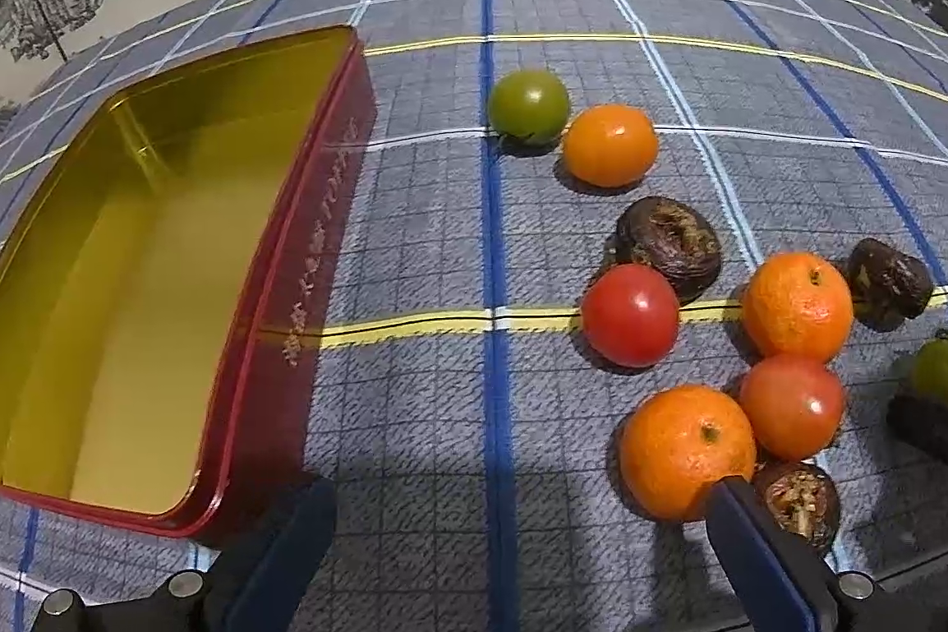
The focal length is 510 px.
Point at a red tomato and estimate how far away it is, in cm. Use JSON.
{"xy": [629, 306], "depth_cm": 14.3}
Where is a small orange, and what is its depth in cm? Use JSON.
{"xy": [688, 436], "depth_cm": 12.1}
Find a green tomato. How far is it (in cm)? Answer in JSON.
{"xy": [528, 106], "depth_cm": 19.5}
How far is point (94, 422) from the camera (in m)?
0.153
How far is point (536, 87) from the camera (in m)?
0.195
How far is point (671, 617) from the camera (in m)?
0.120
